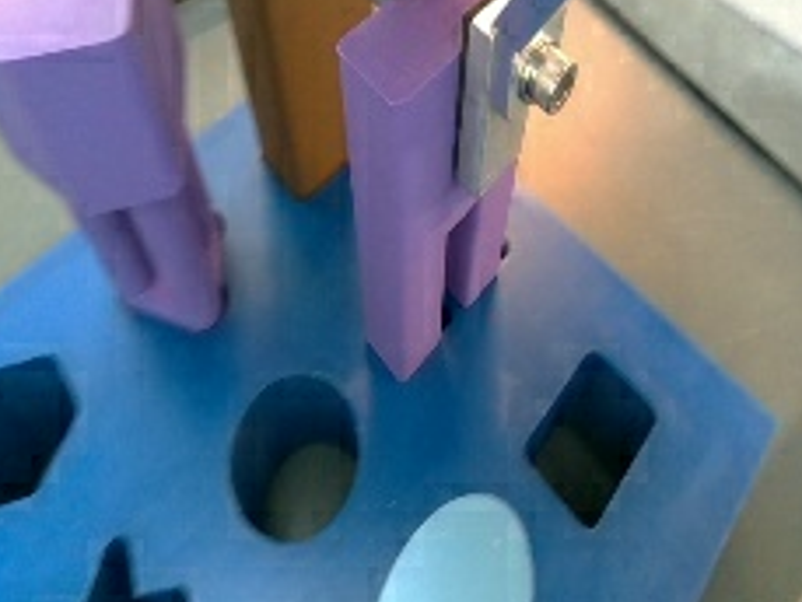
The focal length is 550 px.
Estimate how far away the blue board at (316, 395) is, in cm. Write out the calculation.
True span: about 23.5 cm
Edges: (71, 395), (744, 395)
Span in the image = 744 - 71 = 673 px
Distance from the camera = focal length * true span / span in the image = 550 * 23.5 / 673 = 19.2 cm
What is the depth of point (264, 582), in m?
0.162
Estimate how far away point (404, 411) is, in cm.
18.7
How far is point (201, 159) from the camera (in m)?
0.239
